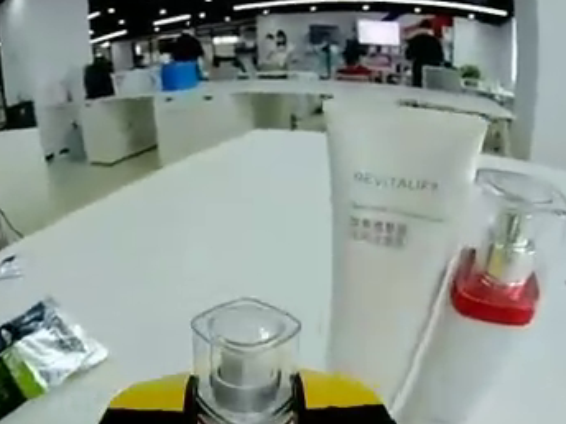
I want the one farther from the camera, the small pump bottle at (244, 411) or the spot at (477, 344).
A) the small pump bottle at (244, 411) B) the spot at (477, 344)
B

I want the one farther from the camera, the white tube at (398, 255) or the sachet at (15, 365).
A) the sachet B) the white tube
A

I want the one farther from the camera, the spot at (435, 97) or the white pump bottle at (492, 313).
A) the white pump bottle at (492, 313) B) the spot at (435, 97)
B

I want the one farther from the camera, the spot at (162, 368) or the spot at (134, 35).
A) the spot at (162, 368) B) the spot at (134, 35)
B

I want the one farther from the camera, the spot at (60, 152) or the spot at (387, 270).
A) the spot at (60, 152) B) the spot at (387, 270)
A

